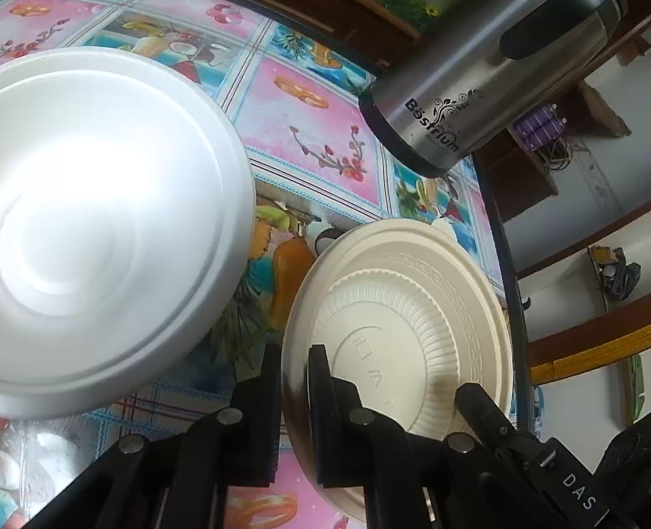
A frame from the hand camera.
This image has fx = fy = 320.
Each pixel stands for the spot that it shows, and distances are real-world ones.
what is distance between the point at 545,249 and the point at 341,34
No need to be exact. 118 cm
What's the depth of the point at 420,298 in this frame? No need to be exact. 18 cm
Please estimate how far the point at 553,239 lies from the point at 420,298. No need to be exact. 139 cm
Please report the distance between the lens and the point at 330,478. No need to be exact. 7 cm
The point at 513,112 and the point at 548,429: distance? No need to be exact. 118 cm
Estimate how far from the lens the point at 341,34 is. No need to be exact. 82 cm
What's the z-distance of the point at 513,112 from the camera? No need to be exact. 23 cm
